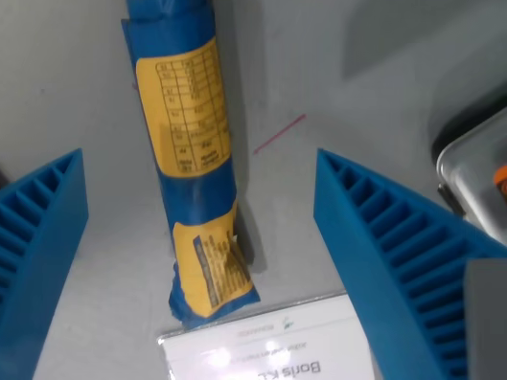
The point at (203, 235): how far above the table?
32 millimetres.
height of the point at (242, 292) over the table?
22 millimetres.
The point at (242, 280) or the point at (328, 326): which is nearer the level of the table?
The point at (328, 326).
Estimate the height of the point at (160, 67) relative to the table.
30 millimetres.
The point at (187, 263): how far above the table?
30 millimetres.
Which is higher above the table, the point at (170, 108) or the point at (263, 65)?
The point at (170, 108).
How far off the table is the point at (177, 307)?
24 millimetres.
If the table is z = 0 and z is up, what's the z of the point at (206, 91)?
32 millimetres.
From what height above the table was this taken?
242 millimetres.
